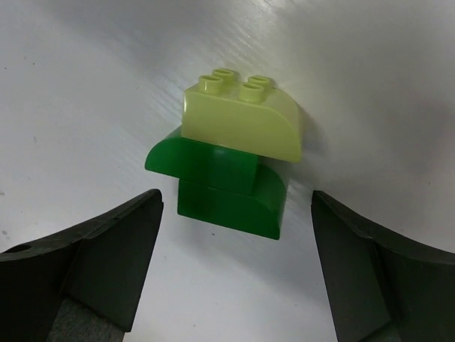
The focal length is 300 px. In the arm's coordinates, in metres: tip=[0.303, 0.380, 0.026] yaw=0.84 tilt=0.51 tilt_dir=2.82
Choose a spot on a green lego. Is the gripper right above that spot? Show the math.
Green lego: pixel (212, 165)
Spot straight below the gripper: (235, 197)
Error right in the picture ≈ -0.003 m
Error up in the picture ≈ 0.027 m
Picture right, in the arm's axes = (cos(yaw), sin(yaw)) = (cos(0.84), sin(0.84)) = (0.667, 0.745)
Picture up, in the arm's axes = (-sin(yaw), cos(yaw)) = (-0.745, 0.667)
Move = error right × picture right + error up × picture up = -0.003 × (0.667, 0.745) + 0.027 × (-0.745, 0.667) = (-0.022, 0.016) m
New position = tip + move = (0.303, 0.380) + (-0.022, 0.016) = (0.281, 0.396) m
Length of the move = √((-0.022)² + 0.016²) = 0.027 m
Lined up (within 0.02 m)? 0.027 ≥ 0.02, so no
